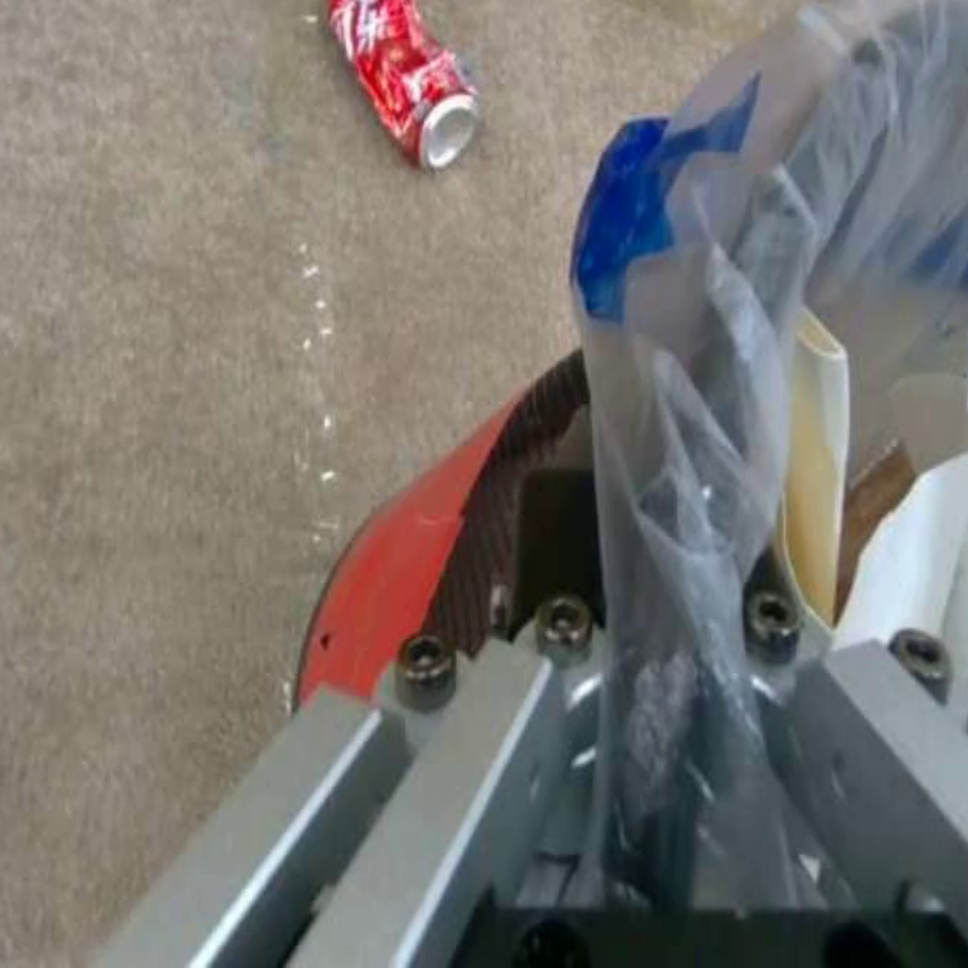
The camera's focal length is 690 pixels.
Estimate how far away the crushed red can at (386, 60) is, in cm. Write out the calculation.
Actual size ≈ 5.9 cm
Edge pixels: (359, 77), (430, 36)
Size in pixels = sqrt((430 - 359)^2 + (77 - 36)^2) = 82 px
Distance from the camera = focal length * actual size / size in pixels = 690 * 5.9 / 82 = 49.6 cm
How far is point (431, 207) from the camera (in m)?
0.535
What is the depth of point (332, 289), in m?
0.484
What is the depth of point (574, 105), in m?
0.627
